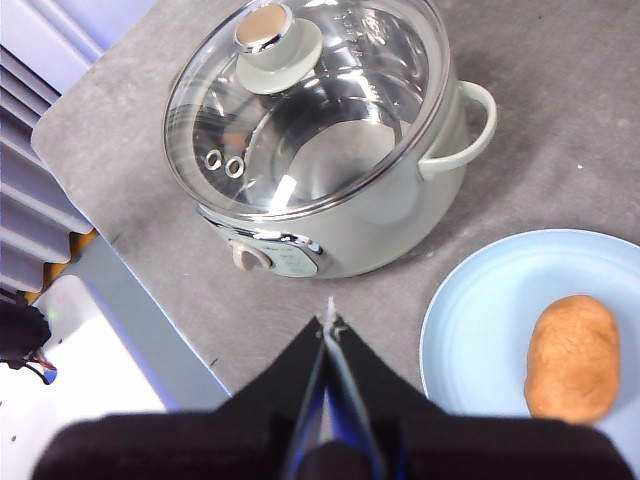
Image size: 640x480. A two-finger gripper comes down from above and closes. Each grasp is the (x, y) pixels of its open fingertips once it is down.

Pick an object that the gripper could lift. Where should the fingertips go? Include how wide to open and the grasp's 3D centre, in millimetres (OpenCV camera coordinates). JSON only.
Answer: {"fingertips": [[510, 347], [633, 368]], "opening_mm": 75, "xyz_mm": [164, 81, 308]}

